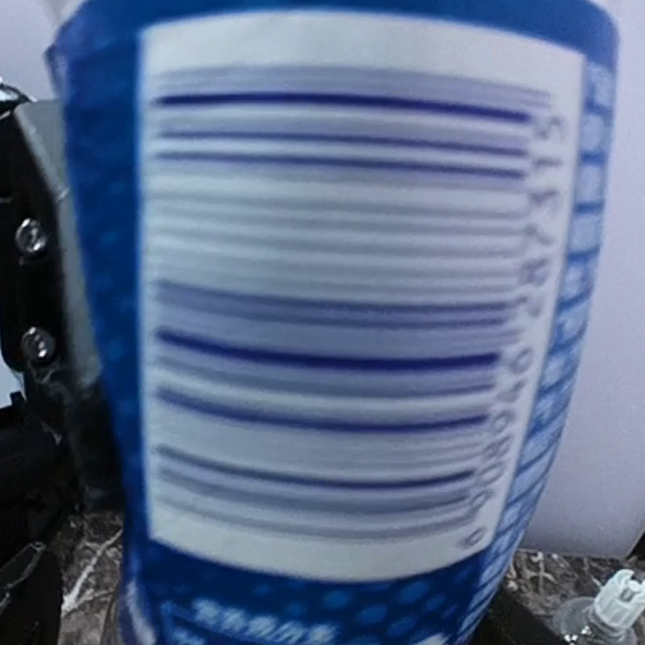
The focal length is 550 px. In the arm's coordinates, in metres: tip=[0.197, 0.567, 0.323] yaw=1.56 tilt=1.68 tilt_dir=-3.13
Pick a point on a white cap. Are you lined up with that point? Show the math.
White cap: pixel (621, 602)
Spot straight below the gripper: below the picture
Error right in the picture ≈ 0.263 m
Error up in the picture ≈ 0.104 m
Picture right, in the arm's axes = (cos(yaw), sin(yaw)) = (cos(1.56), sin(1.56)) = (0.011, 1.000)
Picture up, in the arm's axes = (-sin(yaw), cos(yaw)) = (-1.000, 0.011)
Move = error right * picture right + error up * picture up = 0.263 * (0.011, 1.000) + 0.104 * (-1.000, 0.011) = (-0.101, 0.264) m
Target = tip + move = (0.197, 0.567) + (-0.101, 0.264) = (0.096, 0.831) m
Length of the move = sqrt((-0.101)^2 + 0.264^2) = 0.283 m
Lined up (within 0.02 m)? 0.283 >= 0.02, so no
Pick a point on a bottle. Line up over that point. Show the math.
Bottle: pixel (597, 626)
Spot straight below the gripper: below the picture
Error right in the picture ≈ 0.259 m
Error up in the picture ≈ 0.105 m
Picture right, in the arm's axes = (cos(yaw), sin(yaw)) = (cos(1.56), sin(1.56)) = (0.011, 1.000)
Picture up, in the arm's axes = (-sin(yaw), cos(yaw)) = (-1.000, 0.011)
Move = error right * picture right + error up * picture up = 0.259 * (0.011, 1.000) + 0.105 * (-1.000, 0.011) = (-0.102, 0.260) m
Target = tip + move = (0.197, 0.567) + (-0.102, 0.260) = (0.095, 0.827) m
Length of the move = sqrt((-0.102)^2 + 0.260^2) = 0.279 m
Lined up already (within 0.02 m)? 0.279 >= 0.02, so no
